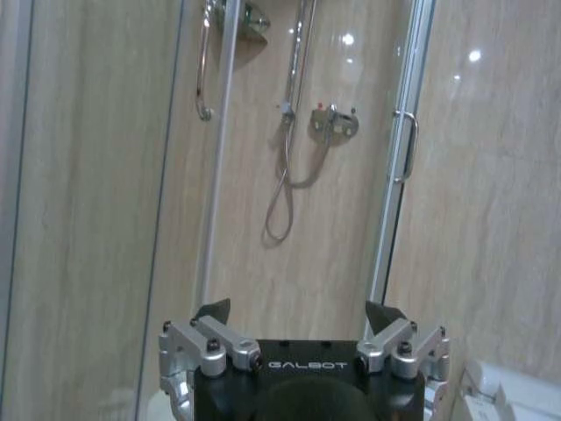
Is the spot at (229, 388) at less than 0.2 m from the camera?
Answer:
Yes
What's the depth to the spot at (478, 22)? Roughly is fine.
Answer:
109 cm
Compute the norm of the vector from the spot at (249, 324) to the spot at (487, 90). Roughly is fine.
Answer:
119 cm
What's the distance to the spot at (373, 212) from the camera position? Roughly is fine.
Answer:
119 cm
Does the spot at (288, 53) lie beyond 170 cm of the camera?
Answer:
No
